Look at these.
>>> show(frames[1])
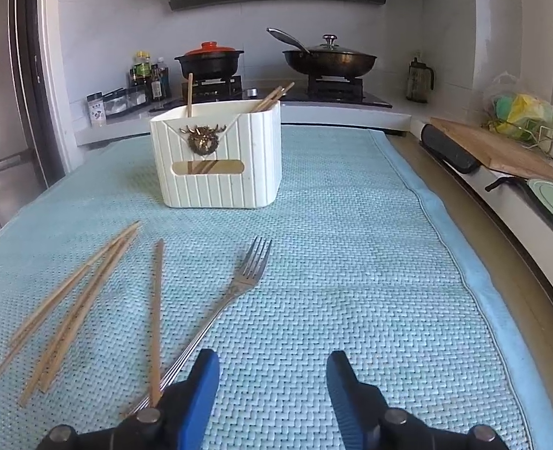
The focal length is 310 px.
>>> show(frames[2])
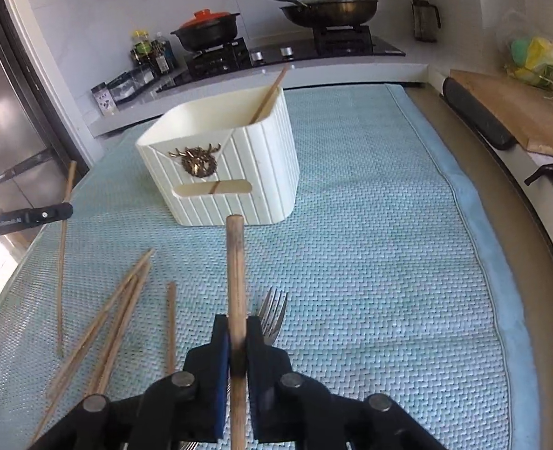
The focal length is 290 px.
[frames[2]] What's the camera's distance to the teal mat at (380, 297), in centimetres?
24.2
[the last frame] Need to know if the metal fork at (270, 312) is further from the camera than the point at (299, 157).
No.
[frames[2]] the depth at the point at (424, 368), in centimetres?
18.6
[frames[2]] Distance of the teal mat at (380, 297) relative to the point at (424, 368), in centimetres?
7.7
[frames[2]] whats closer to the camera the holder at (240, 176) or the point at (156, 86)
holder at (240, 176)
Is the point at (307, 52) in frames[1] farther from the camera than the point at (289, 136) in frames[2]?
Yes.
